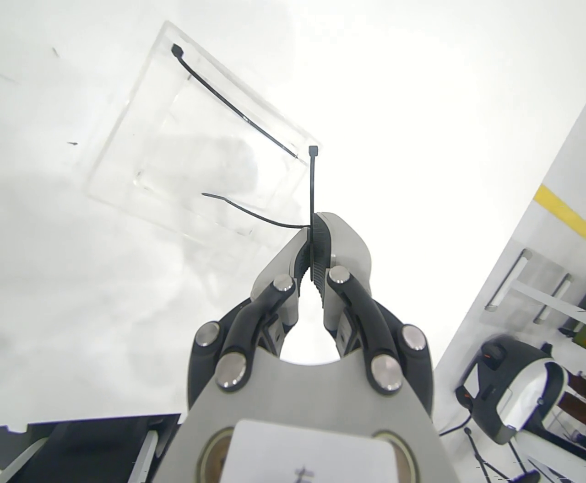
Input: Which is closer: the spot at pixel (231,390), the spot at pixel (122,283)?
Output: the spot at pixel (231,390)
Input: Please compare the spot at pixel (246,214) and the spot at pixel (440,163) and say which is nearer to the camera.
Output: the spot at pixel (246,214)
Input: I need the actual distance from the spot at pixel (440,163) to the spot at pixel (257,367), not the on-screen one.
Output: 9.2 inches
Input: Do you think the spot at pixel (323,329) or the spot at pixel (257,367) is closer to the camera?
Output: the spot at pixel (257,367)
Input: The spot at pixel (397,48) is how far from the camera?
Output: 6.4 inches
Input: how far between the spot at pixel (122,283) and the spot at pixel (397,48)
Output: 11.1 inches
